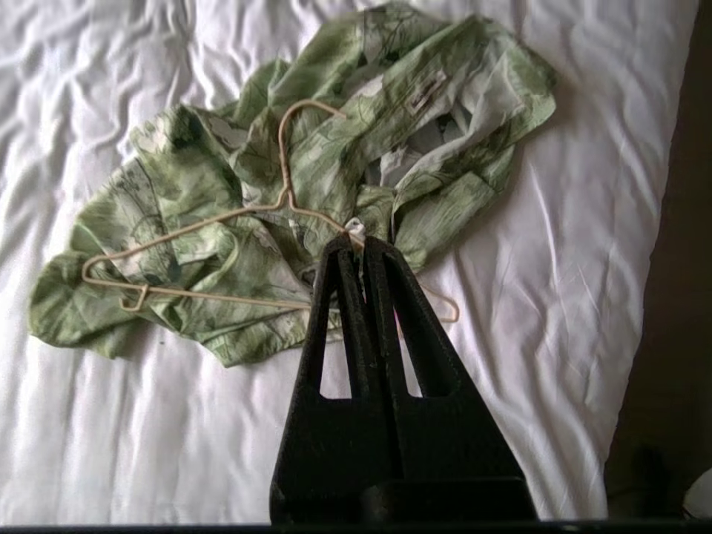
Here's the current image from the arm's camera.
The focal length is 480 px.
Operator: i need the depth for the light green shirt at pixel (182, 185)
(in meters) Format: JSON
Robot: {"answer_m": 0.491}
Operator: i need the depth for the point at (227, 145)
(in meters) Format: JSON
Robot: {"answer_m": 0.489}
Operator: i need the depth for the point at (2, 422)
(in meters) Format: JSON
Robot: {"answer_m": 0.500}
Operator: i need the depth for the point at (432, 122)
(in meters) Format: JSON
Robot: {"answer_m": 0.520}
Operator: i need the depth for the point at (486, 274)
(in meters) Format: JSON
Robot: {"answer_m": 0.550}
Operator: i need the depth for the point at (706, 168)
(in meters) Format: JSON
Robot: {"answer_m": 1.277}
